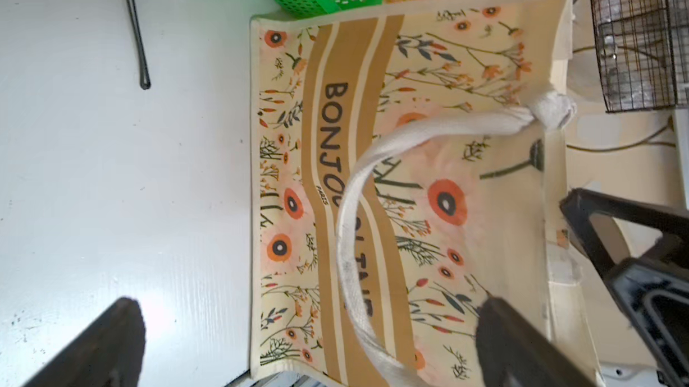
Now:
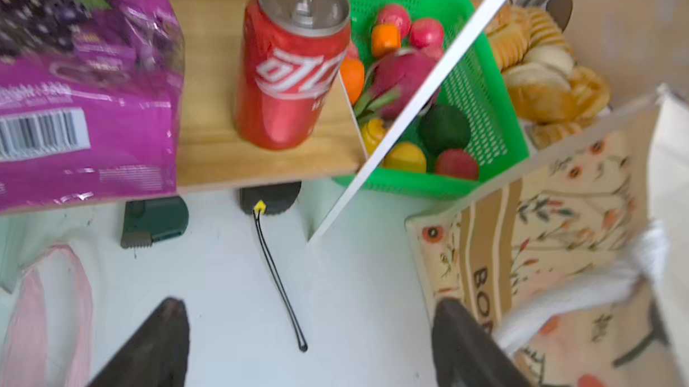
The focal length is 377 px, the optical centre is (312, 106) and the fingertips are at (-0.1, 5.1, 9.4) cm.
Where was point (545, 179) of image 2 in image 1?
[430, 23]
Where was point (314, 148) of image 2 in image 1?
out of view
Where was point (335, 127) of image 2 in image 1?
out of view
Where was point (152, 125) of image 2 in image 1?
out of view
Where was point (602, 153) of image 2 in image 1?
[494, 18]
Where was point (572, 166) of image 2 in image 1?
[461, 19]
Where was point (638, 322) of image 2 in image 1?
[518, 152]
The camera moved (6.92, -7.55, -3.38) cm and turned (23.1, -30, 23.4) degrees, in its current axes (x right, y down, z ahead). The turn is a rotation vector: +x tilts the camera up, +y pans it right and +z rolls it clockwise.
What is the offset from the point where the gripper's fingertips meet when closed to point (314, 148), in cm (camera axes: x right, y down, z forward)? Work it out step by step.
Same point in image 1: out of view, so can't triangulate
Depth: about 29.8 cm
Right of the camera = (x - centre x) * depth / focal length = (314 - 312) * 29.8 / 377 = 0.2 cm
Down from the camera = (y - centre y) * depth / focal length = (148 - 106) * 29.8 / 377 = 3.3 cm
Offset = (right, down, depth) - fingertips = (0.2, 3.3, 29.8) - (-0.1, 5.1, 9.4) = (0.3, -1.8, 20.4) cm
Between the fingers? no
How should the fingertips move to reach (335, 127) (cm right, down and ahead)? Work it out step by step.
Same point in image 1: out of view, so can't triangulate
Depth: about 31.5 cm
Right of the camera = (x - centre x) * depth / focal length = (335 - 312) * 31.5 / 377 = 1.9 cm
Down from the camera = (y - centre y) * depth / focal length = (127 - 106) * 31.5 / 377 = 1.8 cm
Offset = (right, down, depth) - fingertips = (1.9, 1.8, 31.5) - (-0.1, 5.1, 9.4) = (2.0, -3.3, 22.1) cm
Between the fingers? no
